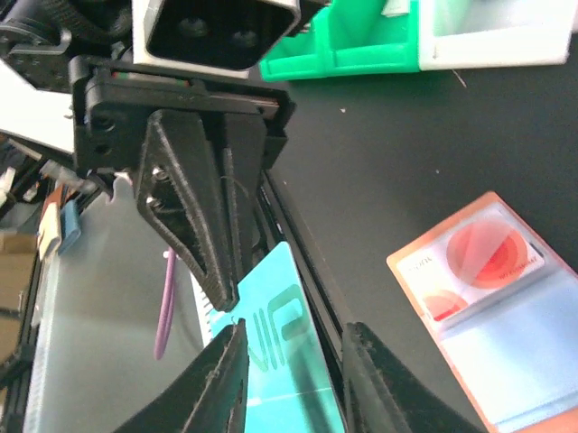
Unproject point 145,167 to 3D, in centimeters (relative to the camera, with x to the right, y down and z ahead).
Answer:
(-6.3, -2.3, 15.9)

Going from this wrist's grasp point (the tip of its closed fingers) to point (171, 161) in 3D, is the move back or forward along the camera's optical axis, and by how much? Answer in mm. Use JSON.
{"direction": "forward", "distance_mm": 44}

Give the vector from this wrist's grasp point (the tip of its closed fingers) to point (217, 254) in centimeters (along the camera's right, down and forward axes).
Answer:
(-2.9, -1.9, 4.2)

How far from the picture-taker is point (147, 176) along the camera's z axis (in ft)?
0.530

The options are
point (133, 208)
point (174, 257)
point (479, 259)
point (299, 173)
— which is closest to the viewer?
point (479, 259)

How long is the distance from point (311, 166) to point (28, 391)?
609 millimetres

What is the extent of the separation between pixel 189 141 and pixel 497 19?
1.223 feet

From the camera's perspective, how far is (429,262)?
293mm

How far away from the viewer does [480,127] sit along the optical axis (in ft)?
1.056

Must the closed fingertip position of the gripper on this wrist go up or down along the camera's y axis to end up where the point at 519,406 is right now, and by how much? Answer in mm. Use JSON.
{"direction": "down", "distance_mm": 86}

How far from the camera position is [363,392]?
0.192 ft

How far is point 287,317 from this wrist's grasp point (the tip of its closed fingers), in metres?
0.010

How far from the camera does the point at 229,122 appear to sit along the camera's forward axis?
154 mm

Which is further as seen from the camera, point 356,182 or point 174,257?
point 174,257

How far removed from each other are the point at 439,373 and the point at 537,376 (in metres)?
0.061

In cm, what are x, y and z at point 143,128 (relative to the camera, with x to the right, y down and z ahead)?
(-6.0, -3.8, 14.9)

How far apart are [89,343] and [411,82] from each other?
58.3 centimetres

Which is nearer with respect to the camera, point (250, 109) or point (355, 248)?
point (250, 109)

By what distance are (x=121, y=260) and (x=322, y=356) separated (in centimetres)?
58.1

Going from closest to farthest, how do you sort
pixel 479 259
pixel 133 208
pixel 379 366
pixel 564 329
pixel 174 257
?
pixel 379 366, pixel 564 329, pixel 479 259, pixel 174 257, pixel 133 208

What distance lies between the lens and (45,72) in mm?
207

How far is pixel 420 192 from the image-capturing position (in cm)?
32.8

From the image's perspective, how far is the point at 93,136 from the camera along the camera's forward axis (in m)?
0.145

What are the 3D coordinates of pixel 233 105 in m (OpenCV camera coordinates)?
(-0.023, -0.050, 0.159)

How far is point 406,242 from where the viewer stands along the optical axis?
31.5 cm

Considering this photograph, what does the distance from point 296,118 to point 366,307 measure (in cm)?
28.0

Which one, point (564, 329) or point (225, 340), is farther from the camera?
point (564, 329)
